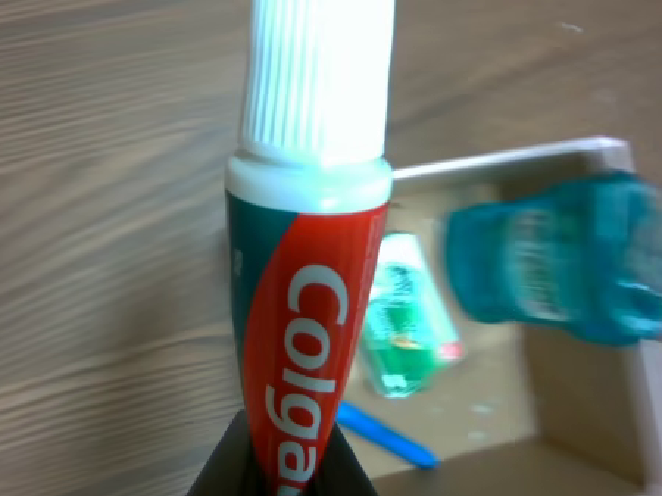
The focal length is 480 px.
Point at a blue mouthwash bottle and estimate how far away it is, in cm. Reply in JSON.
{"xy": [575, 258], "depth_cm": 21.4}
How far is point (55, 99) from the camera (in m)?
0.289
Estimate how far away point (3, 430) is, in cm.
27.9
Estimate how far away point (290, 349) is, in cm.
6.1
